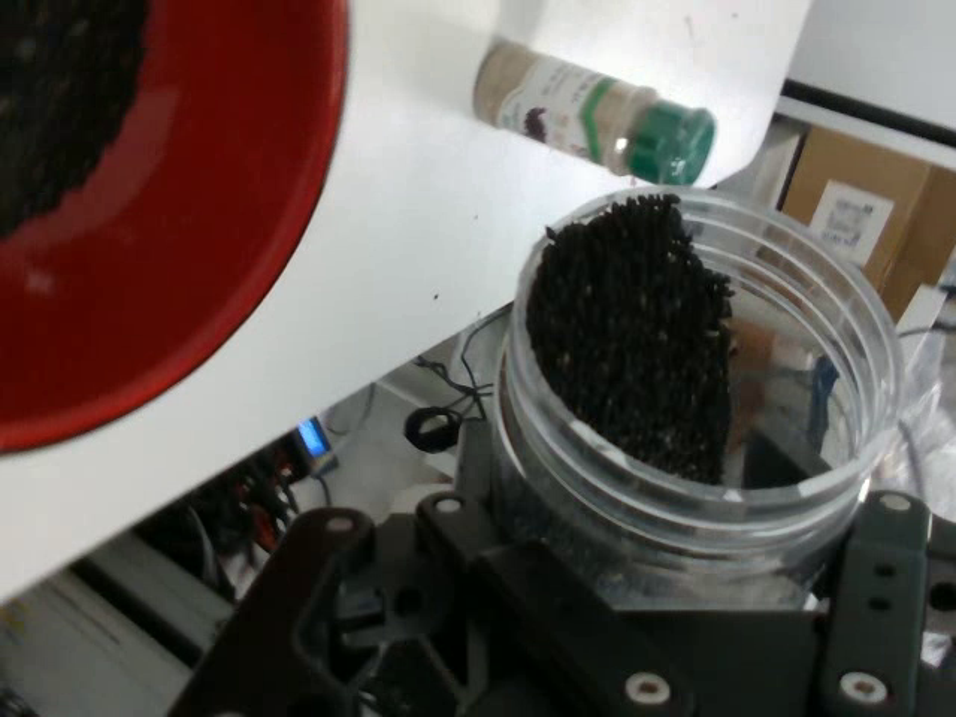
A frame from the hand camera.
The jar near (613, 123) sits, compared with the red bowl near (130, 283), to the right in the photo.
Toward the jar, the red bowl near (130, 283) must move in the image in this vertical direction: up.
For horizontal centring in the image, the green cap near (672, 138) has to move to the left.
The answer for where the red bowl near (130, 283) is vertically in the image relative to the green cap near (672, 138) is down.
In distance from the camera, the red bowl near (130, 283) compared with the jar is closer.
